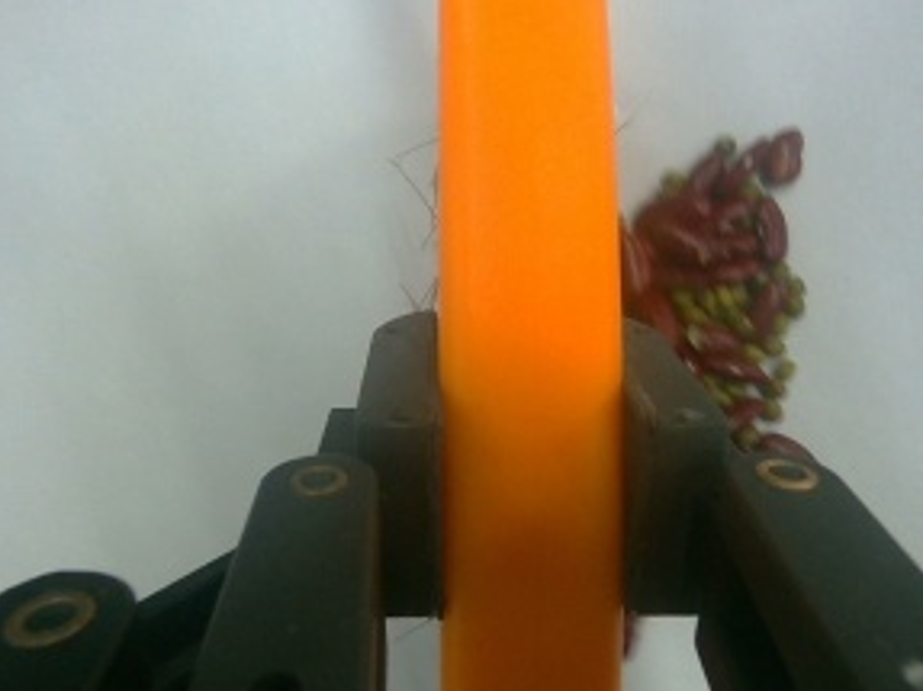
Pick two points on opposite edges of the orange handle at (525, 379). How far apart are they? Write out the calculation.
Physical span ≈ 2.1 cm
Edges: (442, 379), (619, 379)
Apparent span = 619 − 442 = 177 px
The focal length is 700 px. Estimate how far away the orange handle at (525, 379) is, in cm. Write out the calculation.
Depth = focal length × physical span / apparent span = 700 × 2.1 / 177 = 8.3 cm
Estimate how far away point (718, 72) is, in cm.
16.7
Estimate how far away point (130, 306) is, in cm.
17.8
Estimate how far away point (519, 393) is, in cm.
8.2
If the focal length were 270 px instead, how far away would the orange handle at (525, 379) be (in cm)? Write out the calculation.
Depth = focal length × physical span / apparent span = 270 × 2.1 / 177 = 3.2 cm
